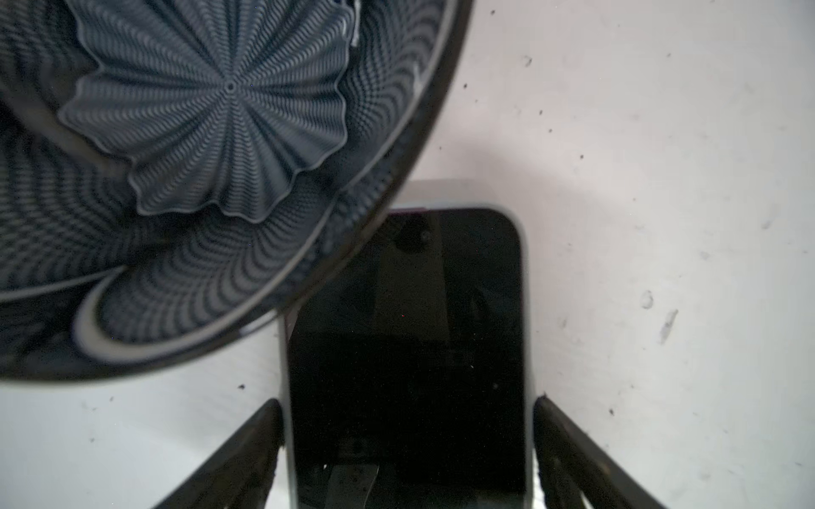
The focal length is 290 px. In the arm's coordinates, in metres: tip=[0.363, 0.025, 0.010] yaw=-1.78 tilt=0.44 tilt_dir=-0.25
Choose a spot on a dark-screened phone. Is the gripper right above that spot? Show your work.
Dark-screened phone: at (406, 352)
Going straight down, the gripper lands at: (403, 413)
Gap right in the image ≈ 0.001 m
Gap up in the image ≈ 0.022 m
Image right, in the arm's axes = (cos(yaw), sin(yaw)) = (cos(-1.78), sin(-1.78)) = (-0.208, -0.978)
Image up, in the arm's axes = (-sin(yaw), cos(yaw)) = (0.978, -0.208)
Move = gap right × image right + gap up × image up = 0.001 × (-0.208, -0.978) + 0.022 × (0.978, -0.208) = (0.021, -0.006) m
New position = tip + move = (0.363, 0.025) + (0.021, -0.006) = (0.384, 0.019) m
Distance to move = √(0.021² + (-0.006)²) = 0.022 m
Lined up (within 0.02 m)? 0.022 ≥ 0.02, so no
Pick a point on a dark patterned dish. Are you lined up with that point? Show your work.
Dark patterned dish: at (198, 154)
Going straight down, the gripper lands at: (403, 413)
Gap right in the image ≈ -0.056 m
Gap up in the image ≈ 0.075 m
Image right, in the arm's axes = (cos(yaw), sin(yaw)) = (cos(-1.78), sin(-1.78)) = (-0.208, -0.978)
Image up, in the arm's axes = (-sin(yaw), cos(yaw)) = (0.978, -0.208)
Move = gap right × image right + gap up × image up = -0.056 × (-0.208, -0.978) + 0.075 × (0.978, -0.208) = (0.085, 0.039) m
New position = tip + move = (0.363, 0.025) + (0.085, 0.039) = (0.448, 0.064) m
Distance to move = √(0.085² + 0.039²) = 0.094 m
Lined up (within 0.02 m)? 0.094 ≥ 0.02, so no
